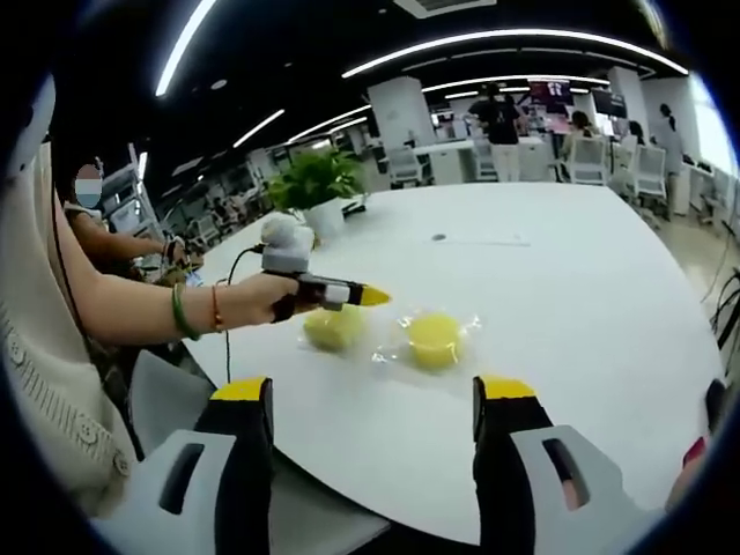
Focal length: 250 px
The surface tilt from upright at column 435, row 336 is 86°.
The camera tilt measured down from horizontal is 30°.
